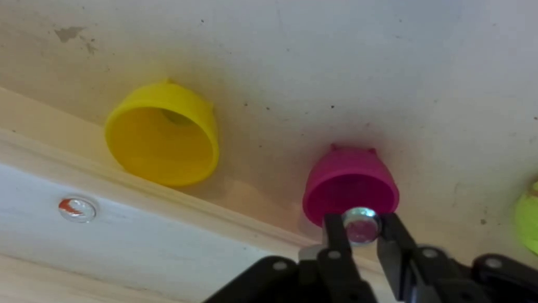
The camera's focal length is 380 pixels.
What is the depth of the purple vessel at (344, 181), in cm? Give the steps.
Actual size: about 5.2 cm
Opposite edges: (304, 190), (390, 173)
Size in the image = sqrt((390 - 304)^2 + (190 - 173)^2) = 88 px
Depth = focal length * actual size / size in the image = 380 * 5.2 / 88 = 22.5 cm
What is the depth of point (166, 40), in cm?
19.6
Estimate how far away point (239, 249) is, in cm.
20.9
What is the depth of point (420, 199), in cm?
28.5
